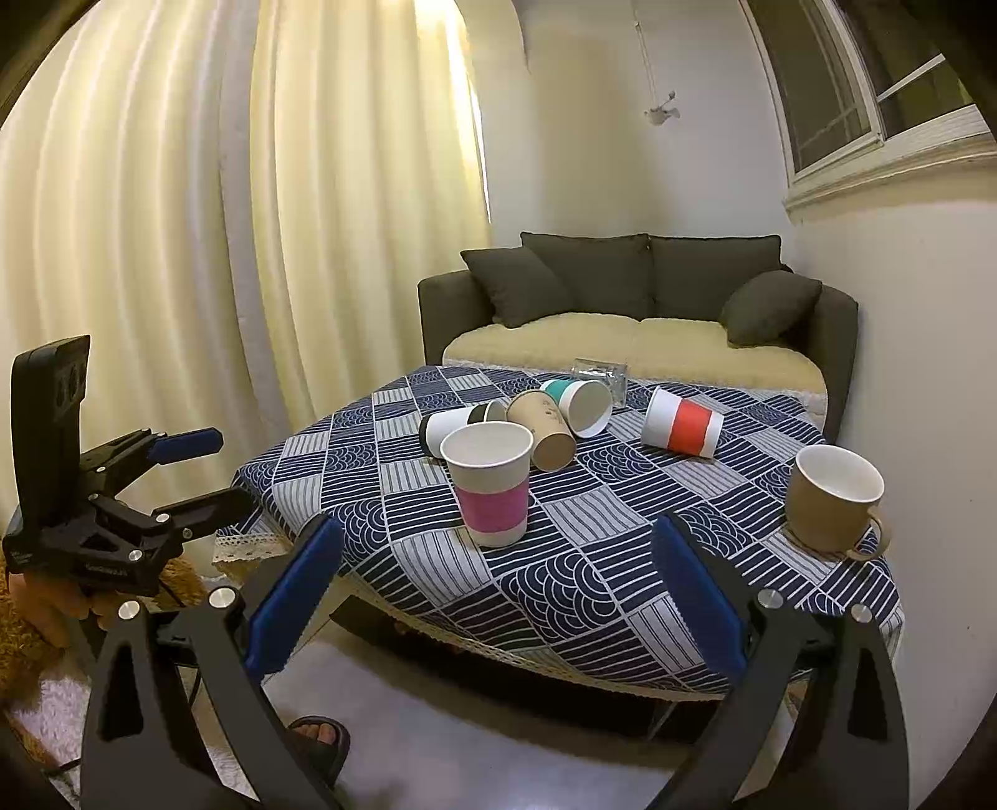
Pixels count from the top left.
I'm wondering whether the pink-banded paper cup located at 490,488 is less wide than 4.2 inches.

Yep

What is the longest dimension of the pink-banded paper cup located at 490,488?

4.2 inches, roughly.

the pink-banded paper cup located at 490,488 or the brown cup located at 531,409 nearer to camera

The nearer one is the pink-banded paper cup.

